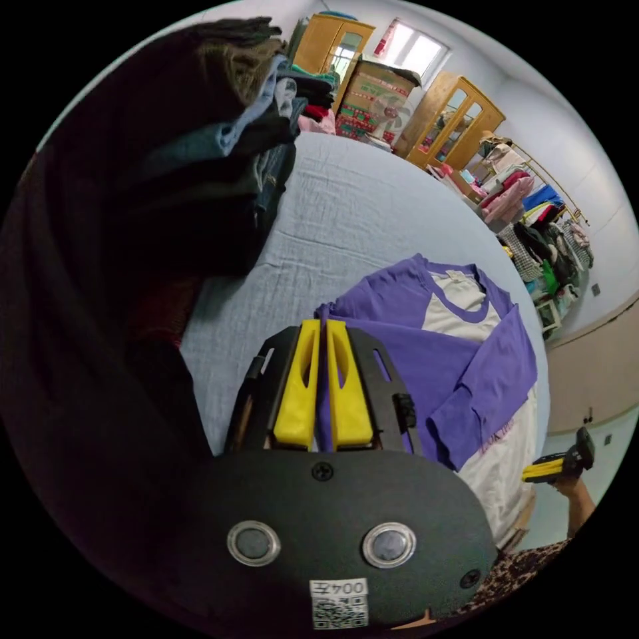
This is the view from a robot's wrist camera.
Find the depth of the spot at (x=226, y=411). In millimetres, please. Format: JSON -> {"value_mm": 149}
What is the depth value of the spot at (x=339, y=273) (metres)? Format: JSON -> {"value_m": 0.229}
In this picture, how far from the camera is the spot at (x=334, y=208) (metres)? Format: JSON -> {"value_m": 0.274}
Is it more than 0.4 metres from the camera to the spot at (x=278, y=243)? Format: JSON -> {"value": false}
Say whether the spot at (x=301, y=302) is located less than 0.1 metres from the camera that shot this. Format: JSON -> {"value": false}
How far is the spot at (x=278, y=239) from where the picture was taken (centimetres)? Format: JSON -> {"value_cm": 22.3}
